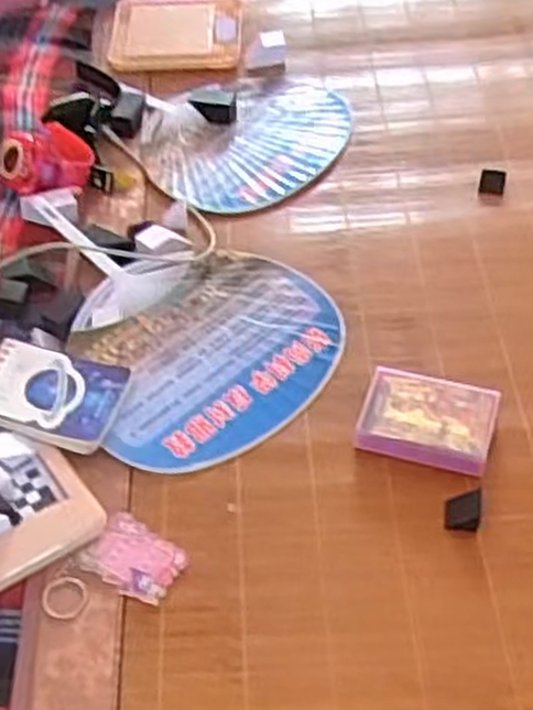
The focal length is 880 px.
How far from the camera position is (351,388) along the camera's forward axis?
2.311 feet

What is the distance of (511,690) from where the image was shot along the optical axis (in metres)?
0.53

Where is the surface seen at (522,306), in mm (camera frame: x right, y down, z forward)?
(214, -39, 748)

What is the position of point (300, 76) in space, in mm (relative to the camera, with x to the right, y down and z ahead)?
(36, -304, 1000)

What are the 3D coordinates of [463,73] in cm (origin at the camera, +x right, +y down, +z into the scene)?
(21.3, -30.4, 99.4)

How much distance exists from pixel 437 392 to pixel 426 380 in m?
0.01

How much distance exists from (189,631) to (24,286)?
335 millimetres

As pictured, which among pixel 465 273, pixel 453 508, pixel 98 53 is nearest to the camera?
pixel 453 508

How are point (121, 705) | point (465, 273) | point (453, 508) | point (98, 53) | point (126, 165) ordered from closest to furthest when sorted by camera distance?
point (121, 705)
point (453, 508)
point (465, 273)
point (126, 165)
point (98, 53)

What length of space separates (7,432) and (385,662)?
319 millimetres

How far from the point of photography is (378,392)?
0.67 metres

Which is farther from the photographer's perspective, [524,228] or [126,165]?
[126,165]

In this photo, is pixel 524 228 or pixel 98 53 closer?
pixel 524 228

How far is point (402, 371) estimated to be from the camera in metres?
0.69

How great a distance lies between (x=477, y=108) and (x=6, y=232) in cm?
49.7

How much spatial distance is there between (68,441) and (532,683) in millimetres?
358

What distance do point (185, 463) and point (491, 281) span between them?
12.40 inches

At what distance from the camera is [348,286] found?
0.77m

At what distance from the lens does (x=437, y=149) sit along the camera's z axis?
90.4 centimetres

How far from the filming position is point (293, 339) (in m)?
0.73

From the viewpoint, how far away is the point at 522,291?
76.0cm

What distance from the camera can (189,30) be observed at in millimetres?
1041

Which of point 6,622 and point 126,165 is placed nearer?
point 6,622
